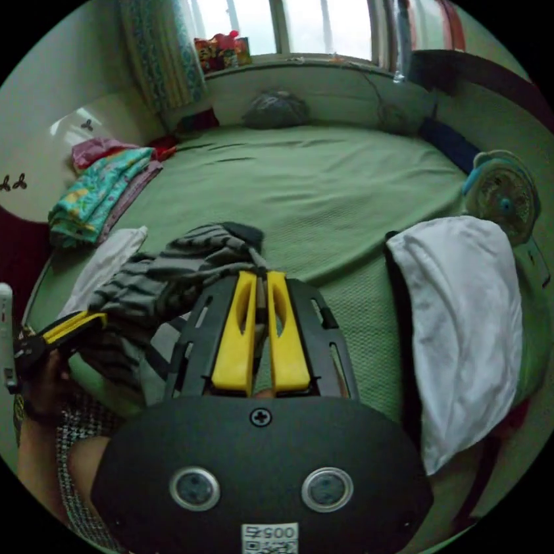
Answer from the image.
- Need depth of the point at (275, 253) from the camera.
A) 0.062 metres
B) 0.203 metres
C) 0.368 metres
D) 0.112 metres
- C)
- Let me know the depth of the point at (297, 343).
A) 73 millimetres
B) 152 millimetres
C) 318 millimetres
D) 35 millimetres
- A)
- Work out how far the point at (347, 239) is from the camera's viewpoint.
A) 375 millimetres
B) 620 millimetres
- A)
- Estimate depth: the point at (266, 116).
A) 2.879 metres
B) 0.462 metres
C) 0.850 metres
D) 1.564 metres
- C)
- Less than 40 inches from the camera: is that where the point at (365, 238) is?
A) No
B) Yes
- B)
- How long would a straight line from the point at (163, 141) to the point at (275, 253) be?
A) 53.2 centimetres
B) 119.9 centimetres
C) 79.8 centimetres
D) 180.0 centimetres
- B)
